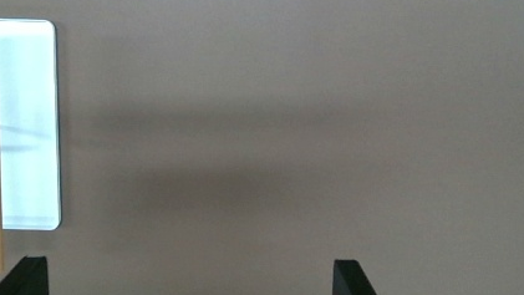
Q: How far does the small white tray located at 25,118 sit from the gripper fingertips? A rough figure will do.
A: Roughly 428mm.
